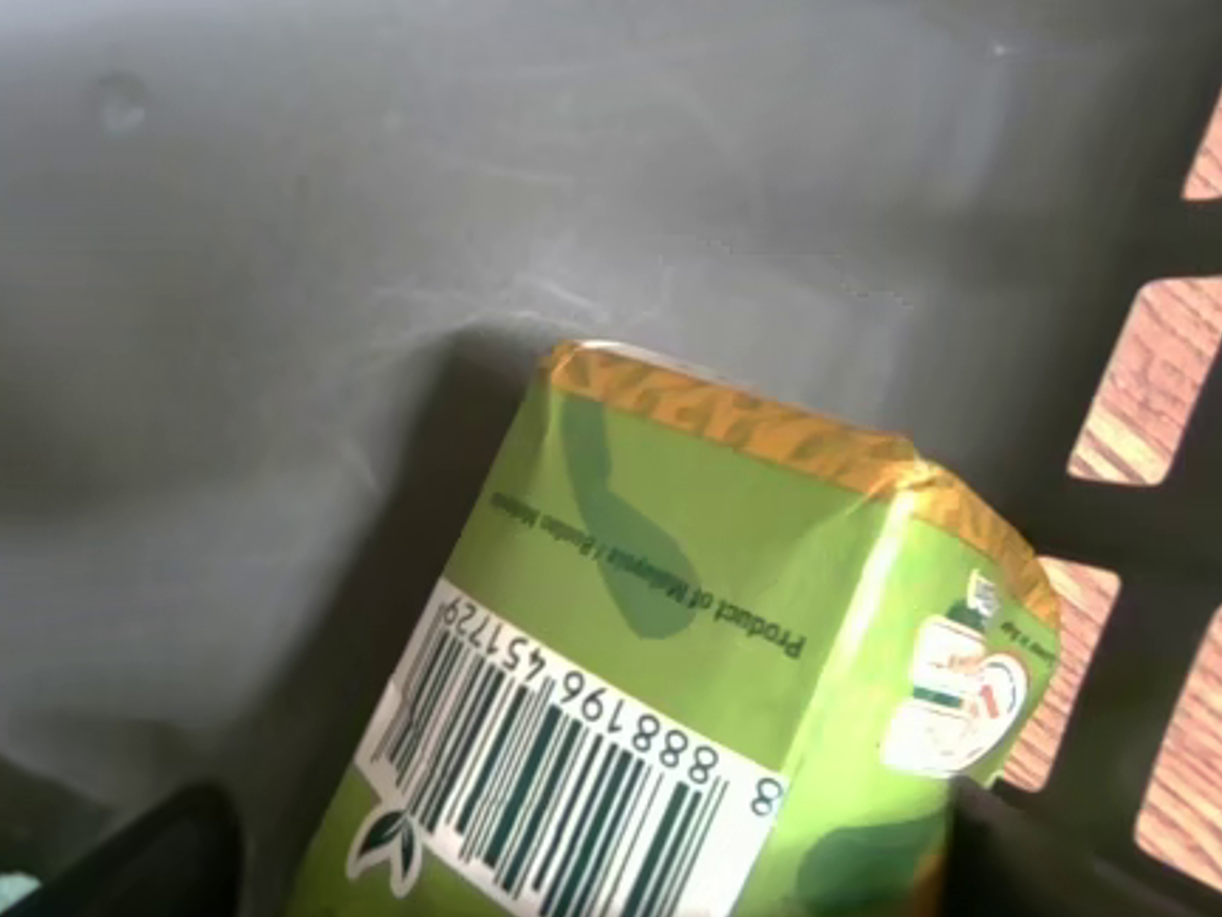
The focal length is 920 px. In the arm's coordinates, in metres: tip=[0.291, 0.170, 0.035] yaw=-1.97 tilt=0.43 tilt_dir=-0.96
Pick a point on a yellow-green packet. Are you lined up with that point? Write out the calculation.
Yellow-green packet: pixel (736, 635)
Going straight down, the gripper lands at: (545, 830)
Gap right in the picture ≈ 0.007 m
Gap up in the picture ≈ 0.027 m
Picture right, in the arm's axes = (cos(yaw), sin(yaw)) = (cos(-1.97), sin(-1.97)) = (-0.389, -0.921)
Picture up, in the arm's axes = (-sin(yaw), cos(yaw)) = (0.921, -0.389)
Move = gap right × picture right + gap up × picture up = 0.007 × (-0.389, -0.921) + 0.027 × (0.921, -0.389) = (0.022, -0.017) m
Target = tip + move = (0.291, 0.170) + (0.022, -0.017) = (0.313, 0.153) m
Distance to move = √(0.022² + (-0.017)²) = 0.028 m
Lined up (within 0.02 m)? 0.028 ≥ 0.02, so no
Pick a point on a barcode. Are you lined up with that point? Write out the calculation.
Barcode: pixel (572, 799)
Going straight down, the gripper lands at: (545, 830)
Gap right in the picture ≈ -0.004 m
Gap up in the picture ≈ 0.015 m
Picture right, in the arm's axes = (cos(yaw), sin(yaw)) = (cos(-1.97), sin(-1.97)) = (-0.389, -0.921)
Picture up, in the arm's axes = (-sin(yaw), cos(yaw)) = (0.921, -0.389)
Move = gap right × picture right + gap up × picture up = -0.004 × (-0.389, -0.921) + 0.015 × (0.921, -0.389) = (0.015, -0.002) m
Target = tip + move = (0.291, 0.170) + (0.015, -0.002) = (0.306, 0.168) m
Distance to move = √(0.015² + (-0.002)²) = 0.015 m
Lined up (within 0.02 m)? 0.015 < 0.02, so yes
